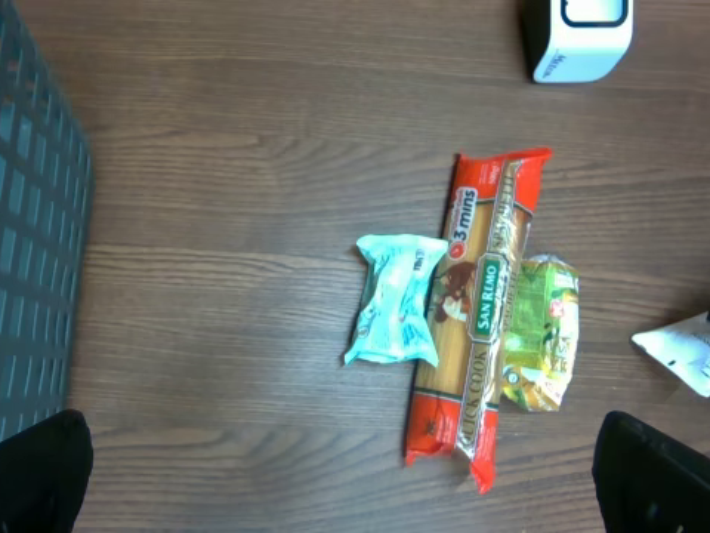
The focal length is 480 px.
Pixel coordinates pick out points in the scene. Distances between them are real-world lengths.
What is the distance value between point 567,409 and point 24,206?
0.478m

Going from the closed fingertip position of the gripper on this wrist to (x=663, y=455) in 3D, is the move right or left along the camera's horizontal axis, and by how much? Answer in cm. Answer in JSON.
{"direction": "right", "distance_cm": 5.1}

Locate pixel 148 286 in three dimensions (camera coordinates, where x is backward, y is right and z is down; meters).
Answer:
(-0.440, -0.193, 0.019)

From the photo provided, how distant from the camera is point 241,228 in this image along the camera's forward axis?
1.517 ft

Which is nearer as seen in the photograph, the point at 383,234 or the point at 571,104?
the point at 383,234

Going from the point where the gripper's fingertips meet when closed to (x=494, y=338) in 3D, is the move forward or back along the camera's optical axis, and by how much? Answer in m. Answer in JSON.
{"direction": "forward", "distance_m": 0.314}

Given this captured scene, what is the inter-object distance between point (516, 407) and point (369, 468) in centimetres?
14.9

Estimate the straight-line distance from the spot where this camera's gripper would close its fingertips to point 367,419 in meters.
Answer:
0.357

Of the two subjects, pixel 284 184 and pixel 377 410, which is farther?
pixel 284 184

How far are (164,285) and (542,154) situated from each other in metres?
0.376

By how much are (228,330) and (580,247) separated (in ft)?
1.187

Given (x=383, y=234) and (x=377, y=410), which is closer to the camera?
(x=377, y=410)

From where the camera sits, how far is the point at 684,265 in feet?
1.672

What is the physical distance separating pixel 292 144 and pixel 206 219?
0.116m

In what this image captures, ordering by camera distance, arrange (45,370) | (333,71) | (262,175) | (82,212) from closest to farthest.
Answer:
1. (45,370)
2. (82,212)
3. (262,175)
4. (333,71)

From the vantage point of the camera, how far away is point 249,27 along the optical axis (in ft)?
1.690

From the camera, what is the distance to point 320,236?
0.470 m

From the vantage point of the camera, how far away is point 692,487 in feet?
0.224

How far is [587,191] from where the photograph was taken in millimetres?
517

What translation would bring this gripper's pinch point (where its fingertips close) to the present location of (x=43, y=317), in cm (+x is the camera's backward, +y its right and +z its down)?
(-25.2, -22.8, 0.4)

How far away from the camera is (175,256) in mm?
449

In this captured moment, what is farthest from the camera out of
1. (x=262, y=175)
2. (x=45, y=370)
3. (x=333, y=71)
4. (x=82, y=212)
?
(x=333, y=71)

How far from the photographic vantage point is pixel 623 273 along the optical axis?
1.637 ft

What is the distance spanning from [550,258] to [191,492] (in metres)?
0.378

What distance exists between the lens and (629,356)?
0.479 meters

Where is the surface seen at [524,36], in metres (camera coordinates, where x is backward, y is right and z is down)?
(-0.551, 0.192, -0.262)

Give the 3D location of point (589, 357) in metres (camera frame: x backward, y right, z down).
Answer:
(-0.473, 0.227, 0.089)
